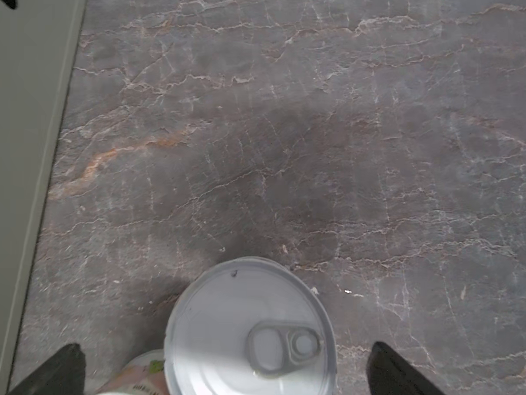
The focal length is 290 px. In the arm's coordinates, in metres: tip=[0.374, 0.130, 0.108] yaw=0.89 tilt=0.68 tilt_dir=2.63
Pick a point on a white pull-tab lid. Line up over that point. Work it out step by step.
White pull-tab lid: pixel (249, 355)
Spot straight below the gripper: (234, 335)
Error right in the picture ≈ 0.007 m
Error up in the picture ≈ -0.007 m
Picture right, in the arm's axes = (cos(yaw), sin(yaw)) = (cos(0.89), sin(0.89)) = (0.629, 0.777)
Picture up, in the arm's axes = (-sin(yaw), cos(yaw)) = (-0.777, 0.629)
Move = error right × picture right + error up × picture up = 0.007 × (0.629, 0.777) + (-0.007) × (-0.777, 0.629) = (0.010, 0.001) m
Goal = tip + move = (0.374, 0.130) + (0.010, 0.001) = (0.384, 0.131) m
Distance to move = √(0.010² + 0.001²) = 0.010 m
Lined up already (within 0.02 m)? 0.010 < 0.02, so yes
